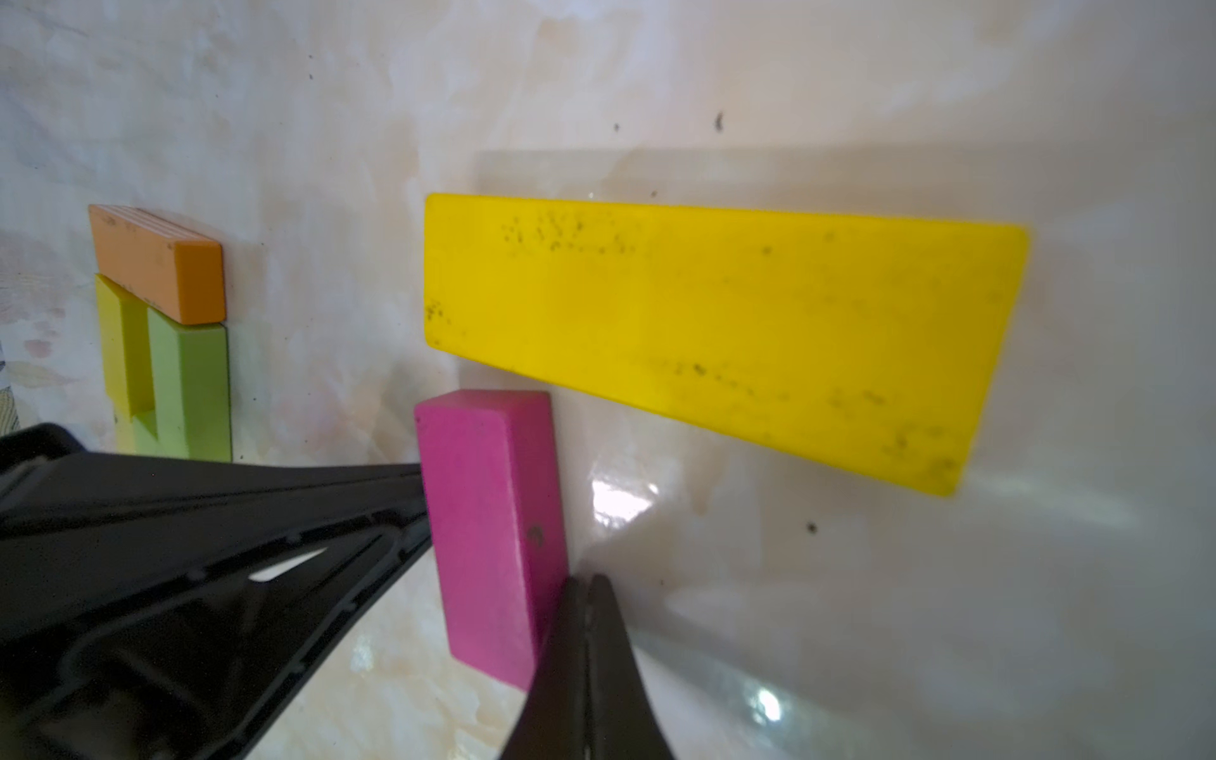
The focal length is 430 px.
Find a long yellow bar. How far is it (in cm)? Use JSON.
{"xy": [717, 337], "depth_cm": 6.2}
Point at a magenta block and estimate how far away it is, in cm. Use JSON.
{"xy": [489, 527], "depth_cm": 8.9}
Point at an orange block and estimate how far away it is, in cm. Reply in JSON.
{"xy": [156, 264], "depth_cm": 15.9}
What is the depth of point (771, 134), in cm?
6.9
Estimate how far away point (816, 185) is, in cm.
6.7
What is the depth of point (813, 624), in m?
0.075
